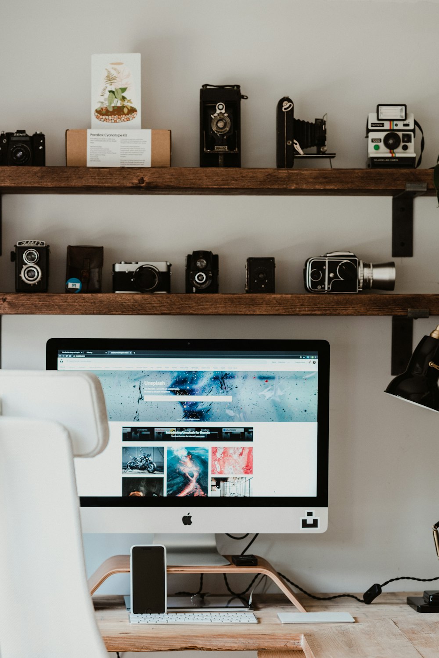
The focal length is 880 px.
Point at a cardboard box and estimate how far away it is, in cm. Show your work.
Position in the image: (81, 148)
Endpoints: (66, 148), (170, 148)
Apparent size = 170 - 66 = 104 px
Real size ≈ 24.7 cm
Depth = focal length * real size / apparent size = 880 * 24.7 / 104 = 209.0 cm
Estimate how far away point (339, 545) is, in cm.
216.1
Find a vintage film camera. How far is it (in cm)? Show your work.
Position in the image: (346, 273)
Endpoints: (303, 272), (394, 276)
Apparent size = sqrt((394 - 303)^2 + (276 - 272)^2) = 91 px
Real size ≈ 21.5 cm
Depth = focal length * real size / apparent size = 880 * 21.5 / 91 = 207.9 cm
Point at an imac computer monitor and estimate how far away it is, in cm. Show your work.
Position in the image: (205, 435)
Endpoints: (78, 413), (327, 445)
Apparent size = sqrt((327 - 78)^2 + (445 - 413)^2) = 251 px
Real size ≈ 57.1 cm
Depth = focal length * real size / apparent size = 880 * 57.1 / 251 = 200.2 cm
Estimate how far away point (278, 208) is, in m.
2.176
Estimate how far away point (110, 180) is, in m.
2.021
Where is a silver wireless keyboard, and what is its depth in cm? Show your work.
Position in the image: (196, 618)
Endpoints: (130, 619), (254, 618)
Apparent size = sqrt((254 - 130)^2 + (619 - 618)^2) = 124 px
Real size ≈ 27.4 cm
Depth = focal length * real size / apparent size = 880 * 27.4 / 124 = 194.5 cm
